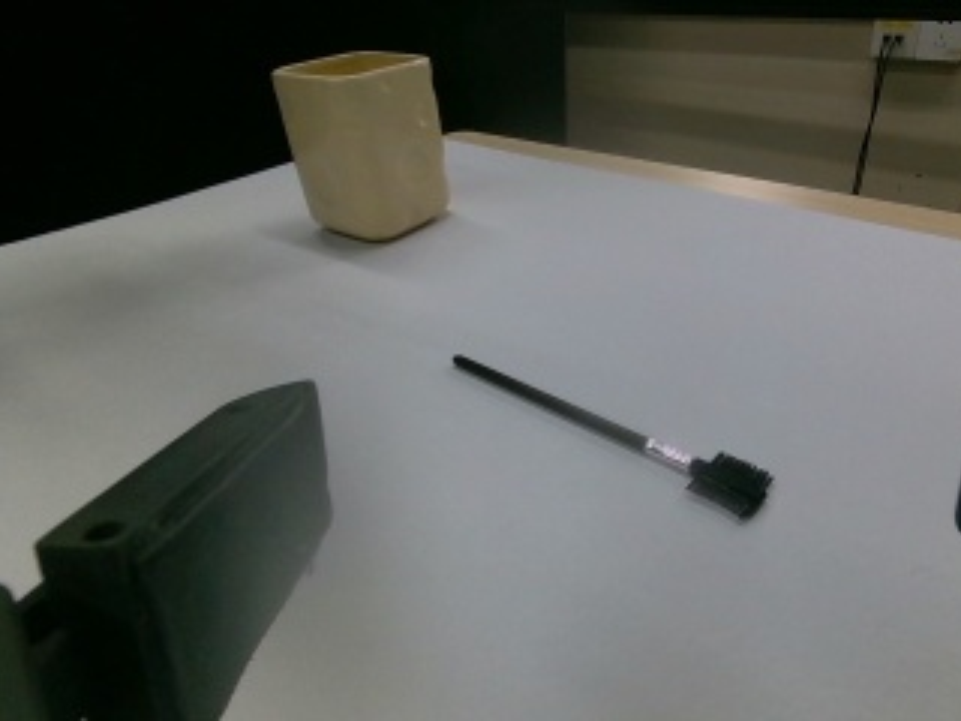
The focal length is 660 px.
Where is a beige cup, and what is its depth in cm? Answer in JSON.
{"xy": [355, 97], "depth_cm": 39.7}
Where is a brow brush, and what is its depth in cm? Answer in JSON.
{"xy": [731, 482], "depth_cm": 23.7}
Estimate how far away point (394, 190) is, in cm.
43.8
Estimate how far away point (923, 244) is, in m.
0.402
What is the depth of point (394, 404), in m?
0.296
